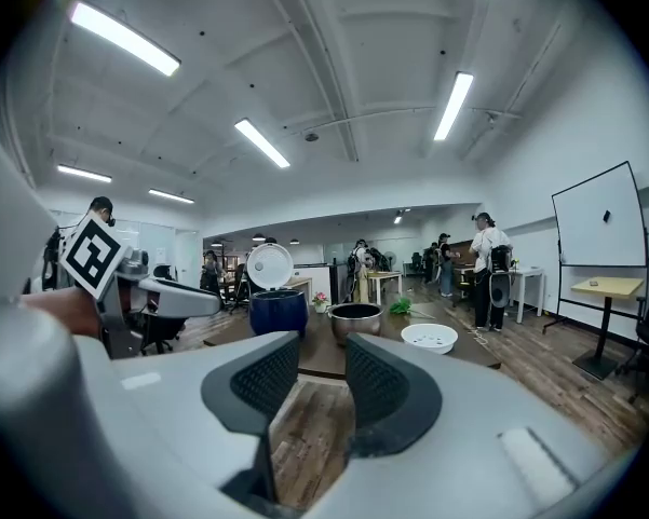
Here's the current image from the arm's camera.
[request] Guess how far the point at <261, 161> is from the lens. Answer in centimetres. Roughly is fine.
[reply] It's 346 centimetres away.
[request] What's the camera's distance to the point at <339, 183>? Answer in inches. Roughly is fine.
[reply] Approximately 136 inches.
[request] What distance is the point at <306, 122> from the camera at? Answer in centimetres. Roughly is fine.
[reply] I'd say 237 centimetres.
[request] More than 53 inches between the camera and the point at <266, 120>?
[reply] yes
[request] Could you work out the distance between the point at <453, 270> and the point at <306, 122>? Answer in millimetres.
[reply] Around 4634 millimetres.
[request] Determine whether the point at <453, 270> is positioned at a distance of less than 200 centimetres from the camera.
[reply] no
